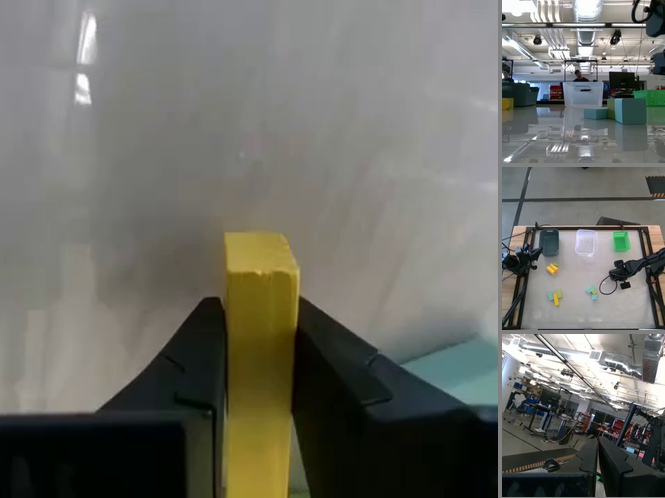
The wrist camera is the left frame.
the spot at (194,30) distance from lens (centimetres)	10.6
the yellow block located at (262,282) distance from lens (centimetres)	8.4
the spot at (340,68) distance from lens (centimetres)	11.6
